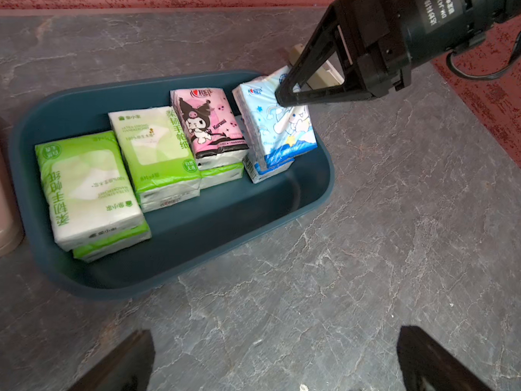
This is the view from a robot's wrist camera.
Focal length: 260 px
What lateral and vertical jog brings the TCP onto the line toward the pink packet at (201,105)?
Left: 7.3 centimeters / up: 4.6 centimeters.
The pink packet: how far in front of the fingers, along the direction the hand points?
About 19.8 centimeters.
